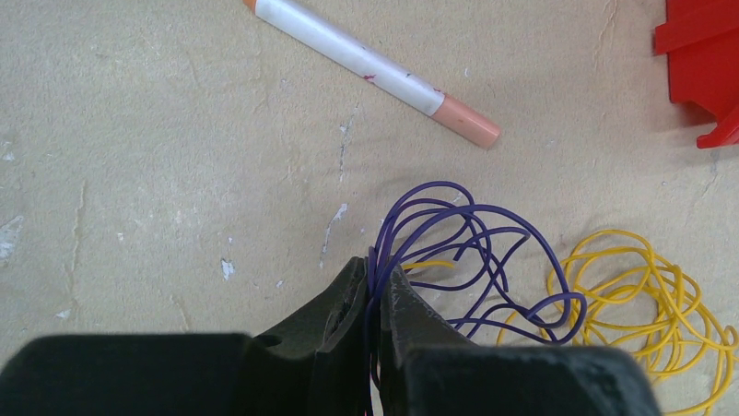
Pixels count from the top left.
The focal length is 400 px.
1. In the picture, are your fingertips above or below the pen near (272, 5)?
Below
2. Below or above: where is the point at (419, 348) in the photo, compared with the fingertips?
Below
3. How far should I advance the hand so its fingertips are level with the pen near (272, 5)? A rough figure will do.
0.08 m
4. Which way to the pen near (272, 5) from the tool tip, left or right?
Left
